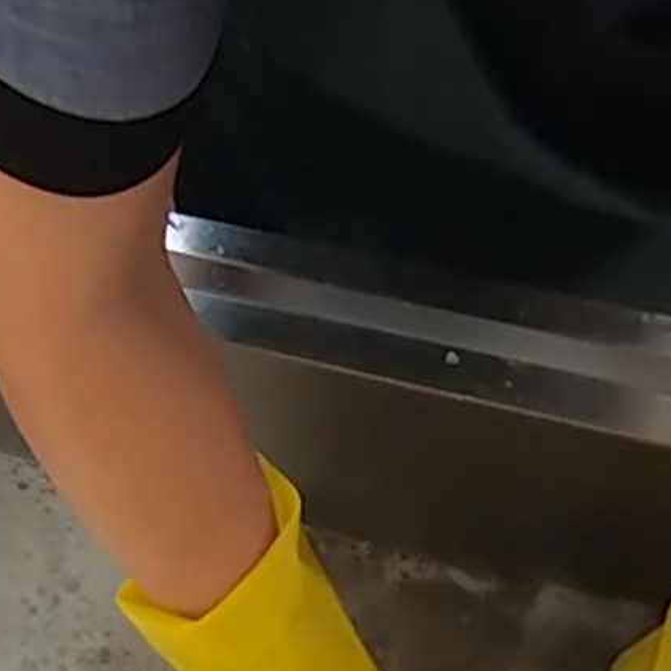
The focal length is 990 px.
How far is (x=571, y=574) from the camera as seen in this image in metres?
0.562

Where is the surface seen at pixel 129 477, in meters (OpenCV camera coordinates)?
(-0.072, 0.050, 0.336)

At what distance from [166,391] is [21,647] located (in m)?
0.262

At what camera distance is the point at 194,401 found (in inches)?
13.63

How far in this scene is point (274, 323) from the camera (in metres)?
0.477

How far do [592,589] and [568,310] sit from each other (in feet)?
0.580

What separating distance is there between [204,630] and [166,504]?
0.190 feet

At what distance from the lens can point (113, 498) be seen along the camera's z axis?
1.100ft

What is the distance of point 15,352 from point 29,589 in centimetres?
28.6

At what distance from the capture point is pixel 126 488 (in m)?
0.337

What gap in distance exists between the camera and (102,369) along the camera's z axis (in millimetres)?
316

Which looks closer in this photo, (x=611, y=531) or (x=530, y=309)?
(x=530, y=309)

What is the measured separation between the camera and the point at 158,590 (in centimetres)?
35.7

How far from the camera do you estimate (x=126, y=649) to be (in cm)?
52.8

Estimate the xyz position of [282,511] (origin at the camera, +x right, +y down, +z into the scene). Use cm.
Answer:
(-2.1, 6.8, 37.7)

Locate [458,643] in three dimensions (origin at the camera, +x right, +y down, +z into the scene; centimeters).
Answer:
(6.8, 17.3, 55.4)

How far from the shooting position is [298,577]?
1.251 feet

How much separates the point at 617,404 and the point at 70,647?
0.308 m

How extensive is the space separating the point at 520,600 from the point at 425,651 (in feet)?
0.212
